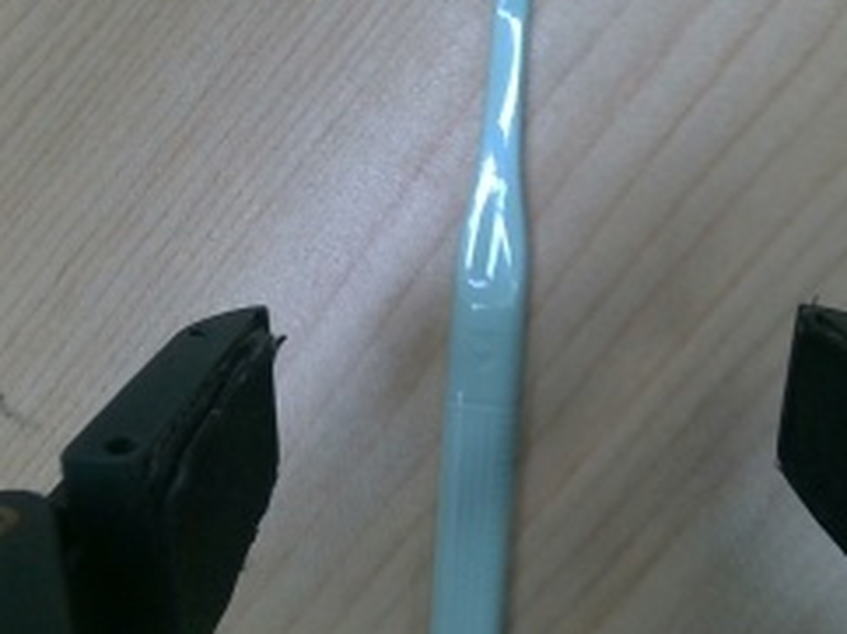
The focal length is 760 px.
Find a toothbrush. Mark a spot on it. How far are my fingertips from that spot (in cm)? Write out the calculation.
Where the fingertips would meet: pixel (513, 362), depth: about 11.4 cm
Toothbrush: pixel (488, 348), depth: about 13.0 cm
Ahead = object depth - fingertip depth = 13.0 - 11.4 = 1.6 cm
Right of the fingertips: about -0.3 cm
Down from the fingertips: about -0.1 cm
Straight-line distance = sqrt(ahead^2 + right^2 + down^2) = sqrt(1.6^2 + (-0.3)^2 + (-0.1)^2) = 1.6 cm
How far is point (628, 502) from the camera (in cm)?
13.4
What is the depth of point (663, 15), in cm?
12.4
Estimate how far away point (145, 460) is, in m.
0.07
